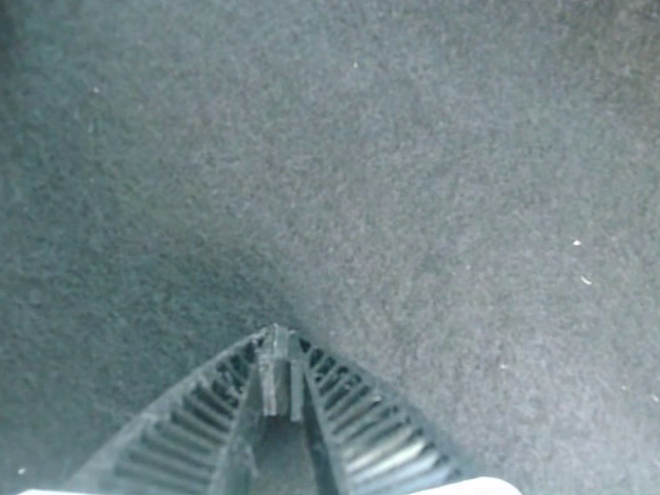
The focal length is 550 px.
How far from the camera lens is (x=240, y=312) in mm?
137

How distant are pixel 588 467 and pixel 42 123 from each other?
0.525 feet

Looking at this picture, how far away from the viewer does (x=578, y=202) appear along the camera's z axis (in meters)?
0.14

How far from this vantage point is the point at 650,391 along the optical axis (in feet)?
0.47

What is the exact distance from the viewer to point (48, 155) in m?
0.14

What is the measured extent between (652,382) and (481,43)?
0.10 m

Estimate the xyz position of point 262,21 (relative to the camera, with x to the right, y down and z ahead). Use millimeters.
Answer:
(-17, -57, 140)

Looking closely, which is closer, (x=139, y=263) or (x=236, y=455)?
(x=236, y=455)

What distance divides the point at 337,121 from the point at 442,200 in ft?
0.11

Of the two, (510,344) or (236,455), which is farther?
(510,344)

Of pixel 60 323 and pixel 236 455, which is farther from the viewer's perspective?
pixel 60 323

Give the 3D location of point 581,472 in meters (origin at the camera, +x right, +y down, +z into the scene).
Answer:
(0.063, 0.056, 0.136)

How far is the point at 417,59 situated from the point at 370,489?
102mm

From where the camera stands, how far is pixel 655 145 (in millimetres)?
149

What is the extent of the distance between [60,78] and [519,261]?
124mm

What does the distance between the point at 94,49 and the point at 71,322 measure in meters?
0.07

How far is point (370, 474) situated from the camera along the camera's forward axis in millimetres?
90

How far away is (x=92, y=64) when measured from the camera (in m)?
0.14

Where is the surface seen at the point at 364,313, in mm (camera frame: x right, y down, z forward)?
(9, 17, 139)

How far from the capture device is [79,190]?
137 millimetres

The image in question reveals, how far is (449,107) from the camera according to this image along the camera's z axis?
0.14 metres
